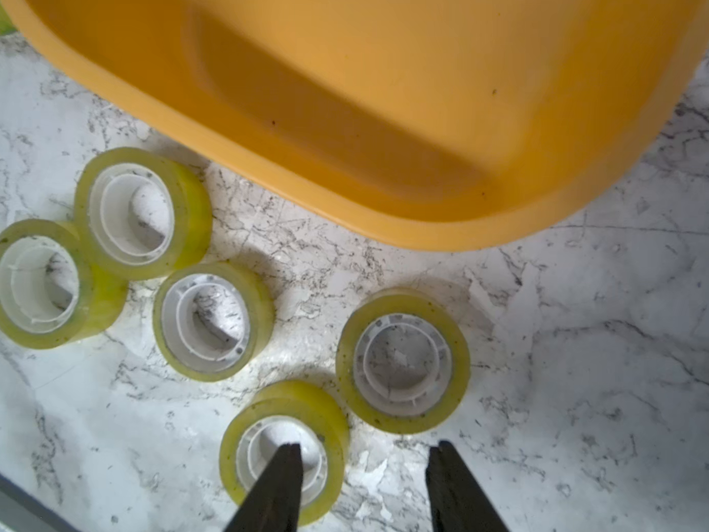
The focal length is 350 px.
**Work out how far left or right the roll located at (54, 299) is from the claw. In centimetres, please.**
Roughly 14 cm to the left for the roll located at (54, 299).

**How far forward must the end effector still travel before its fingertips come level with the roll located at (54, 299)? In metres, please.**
Approx. 0.07 m.

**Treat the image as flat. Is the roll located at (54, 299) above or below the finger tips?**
The roll located at (54, 299) appears above the finger tips in the image.

